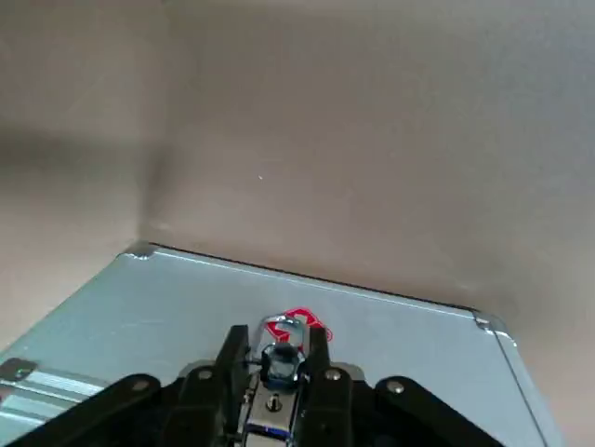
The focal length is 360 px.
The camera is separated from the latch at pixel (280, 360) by 13.3 cm.
